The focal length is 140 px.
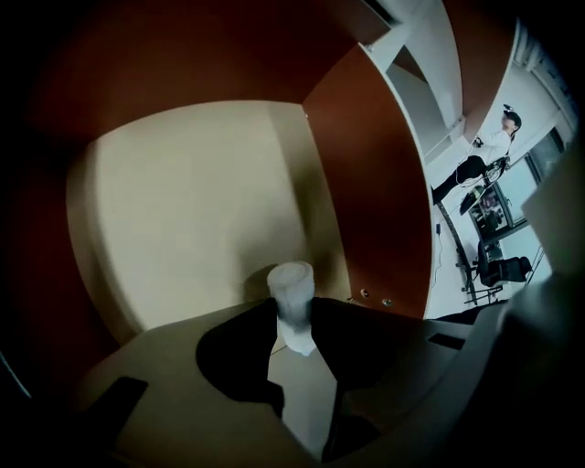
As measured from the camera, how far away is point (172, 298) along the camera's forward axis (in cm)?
10.2

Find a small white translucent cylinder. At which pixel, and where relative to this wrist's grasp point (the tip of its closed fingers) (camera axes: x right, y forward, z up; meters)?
(292, 298), offset (-0.008, -0.018, 0.007)

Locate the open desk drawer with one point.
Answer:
(184,210)

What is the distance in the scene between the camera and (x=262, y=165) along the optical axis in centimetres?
13.4

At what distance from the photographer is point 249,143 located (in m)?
0.127
